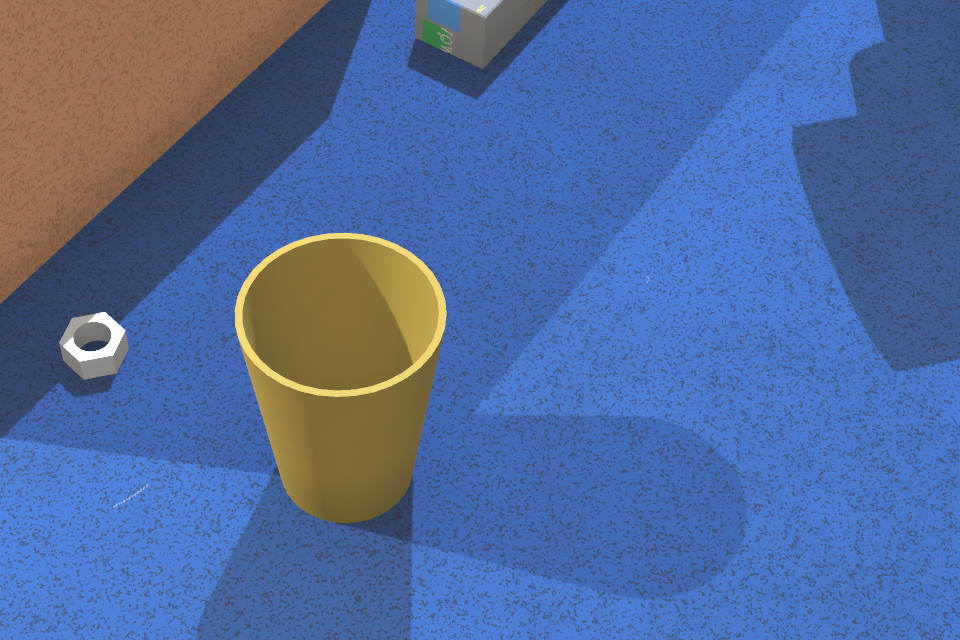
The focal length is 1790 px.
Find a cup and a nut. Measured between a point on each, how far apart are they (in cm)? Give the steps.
Cup: pixel (342, 342), depth ≈ 76.4 cm
Nut: pixel (94, 332), depth ≈ 81.6 cm
Offset in the image plane ≈ 11.7 cm
Depth offset = 81.6 - 76.4 = 5.2 cm
Distance = sqrt(offset in the image plane^2 + depth offset^2) = sqrt(11.7^2 + 5.2^2) = 12.8 cm
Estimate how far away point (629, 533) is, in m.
0.766
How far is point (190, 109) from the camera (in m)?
0.899
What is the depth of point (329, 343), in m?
0.763
